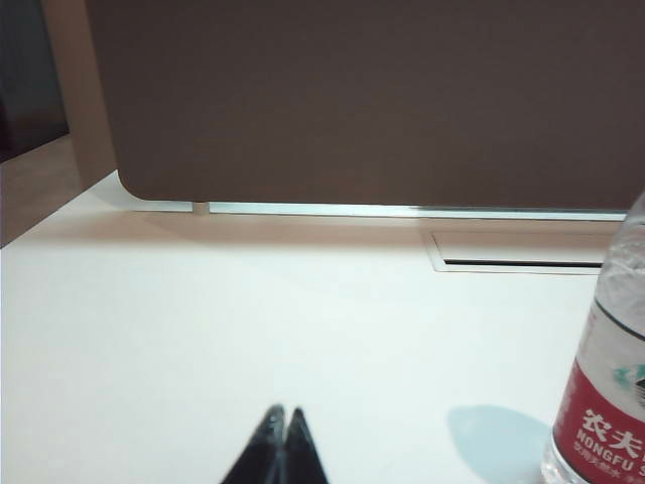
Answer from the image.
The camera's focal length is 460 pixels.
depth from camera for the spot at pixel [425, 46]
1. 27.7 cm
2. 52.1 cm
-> 2. 52.1 cm
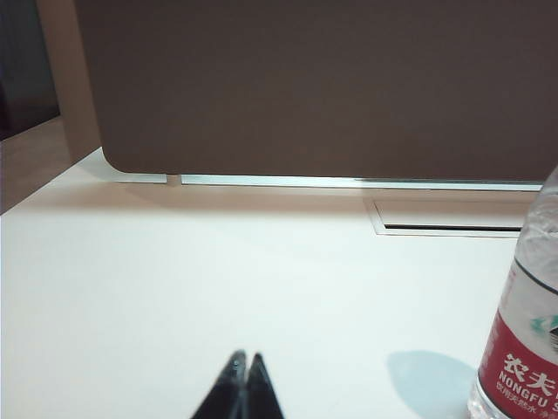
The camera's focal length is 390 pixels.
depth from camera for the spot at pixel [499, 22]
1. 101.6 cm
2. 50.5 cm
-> 2. 50.5 cm
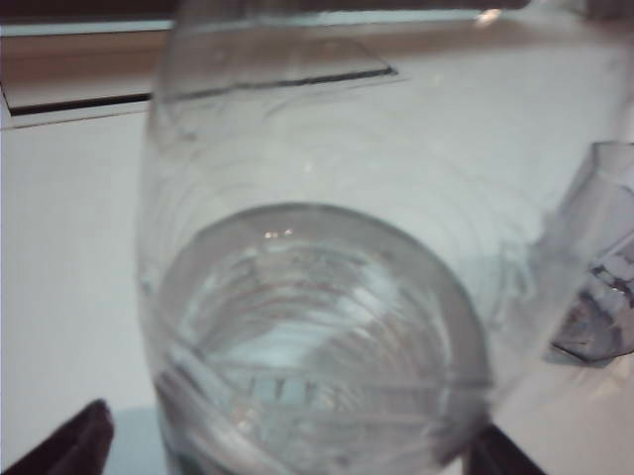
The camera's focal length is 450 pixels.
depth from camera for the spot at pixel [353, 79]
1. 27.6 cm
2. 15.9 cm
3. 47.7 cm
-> 3. 47.7 cm
